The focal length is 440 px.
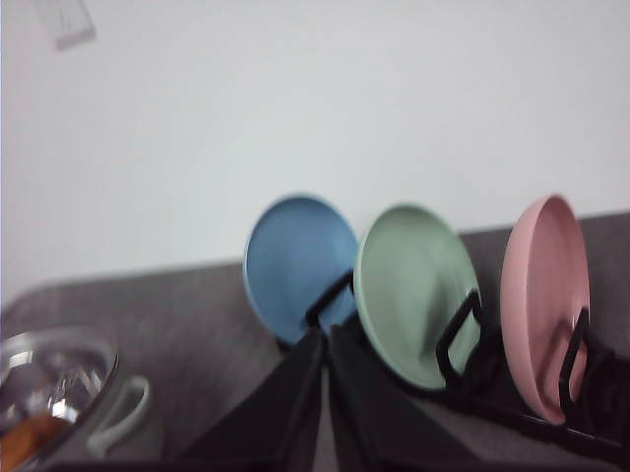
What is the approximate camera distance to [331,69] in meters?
0.707

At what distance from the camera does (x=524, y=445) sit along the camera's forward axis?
0.403 metres

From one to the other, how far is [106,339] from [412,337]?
0.327m

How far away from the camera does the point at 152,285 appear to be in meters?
0.881

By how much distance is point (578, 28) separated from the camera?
610mm

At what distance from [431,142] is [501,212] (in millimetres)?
171

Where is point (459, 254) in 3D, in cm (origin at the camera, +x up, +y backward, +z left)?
(-2.3, -53.3, -16.2)

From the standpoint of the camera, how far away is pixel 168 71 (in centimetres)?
77.0

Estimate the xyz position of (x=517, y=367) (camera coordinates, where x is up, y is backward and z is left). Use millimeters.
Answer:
(-101, -341, -148)

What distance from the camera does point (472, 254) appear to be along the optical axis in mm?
702

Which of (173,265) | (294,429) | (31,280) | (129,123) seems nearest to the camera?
(294,429)

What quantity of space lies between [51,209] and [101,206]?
0.126 metres

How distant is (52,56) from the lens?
2.646 ft

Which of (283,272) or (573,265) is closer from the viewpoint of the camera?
(573,265)

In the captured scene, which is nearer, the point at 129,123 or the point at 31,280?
the point at 129,123

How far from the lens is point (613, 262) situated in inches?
23.66

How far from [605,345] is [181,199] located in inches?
28.67

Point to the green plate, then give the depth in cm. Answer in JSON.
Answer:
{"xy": [413, 291], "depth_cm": 49.9}

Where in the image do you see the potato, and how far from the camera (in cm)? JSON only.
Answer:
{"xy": [32, 435], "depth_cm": 42.2}
